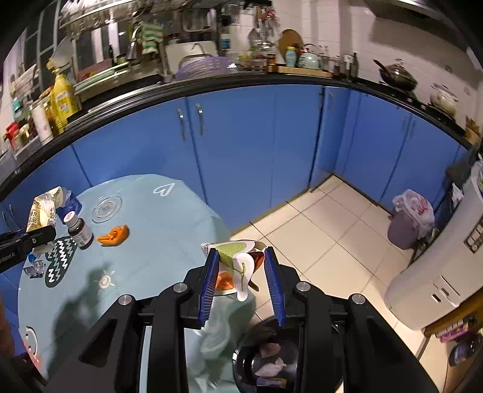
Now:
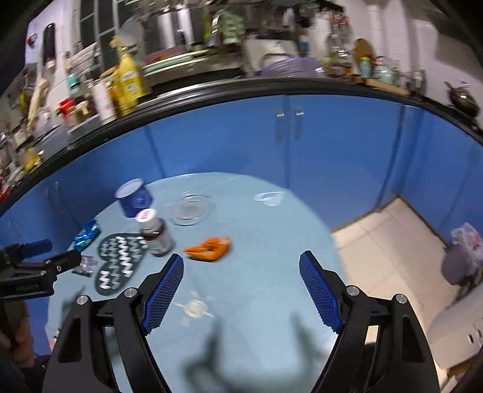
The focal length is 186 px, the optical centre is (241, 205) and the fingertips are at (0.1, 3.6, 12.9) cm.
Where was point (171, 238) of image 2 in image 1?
[92, 233]
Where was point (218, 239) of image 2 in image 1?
[119, 227]
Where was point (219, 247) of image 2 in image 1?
[119, 233]
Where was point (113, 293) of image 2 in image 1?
[56, 284]
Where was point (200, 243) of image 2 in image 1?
[109, 233]
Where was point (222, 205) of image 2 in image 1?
[128, 201]
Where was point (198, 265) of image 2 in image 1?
[107, 250]
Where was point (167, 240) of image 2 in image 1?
[87, 234]
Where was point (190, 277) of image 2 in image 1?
[101, 260]
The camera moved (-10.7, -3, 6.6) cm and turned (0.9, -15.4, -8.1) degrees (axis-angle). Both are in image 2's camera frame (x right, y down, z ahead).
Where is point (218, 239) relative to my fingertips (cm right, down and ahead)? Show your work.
Match in image 1: (119, 227)
Lens distortion: too large to triangulate
Depth by eye ≈ 26.1 cm
Right of the camera = (x − centre x) × depth ÷ focal length = (218 − 241) × 26.1 ÷ 186 = -3.2 cm
Down from the camera = (y − centre y) × depth ÷ focal length = (239 − 205) × 26.1 ÷ 186 = 4.8 cm
From the fingertips = (right, down, depth) − fingertips = (-3.2, 4.8, 26.1) − (0.1, 3.6, 12.9) = (-3.3, 1.2, 13.2) cm
Between the fingers? no
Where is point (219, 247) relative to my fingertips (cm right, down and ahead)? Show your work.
Match in image 1: (119, 233)
Lens distortion: too large to triangulate
Depth by eye ≈ 25.2 cm
Right of the camera ≈ -3.1 cm
Down from the camera ≈ 5.8 cm
From the fingertips = (right, down, depth) − fingertips = (-3.1, 5.8, 25.2) − (0.1, 3.6, 12.9) = (-3.2, 2.2, 12.3) cm
Between the fingers? no
